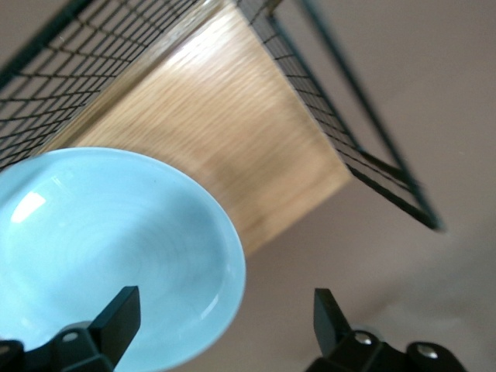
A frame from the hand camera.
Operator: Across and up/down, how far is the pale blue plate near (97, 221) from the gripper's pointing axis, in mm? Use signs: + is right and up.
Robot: [-92, 32]
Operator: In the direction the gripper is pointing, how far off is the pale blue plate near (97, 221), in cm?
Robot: 4.2
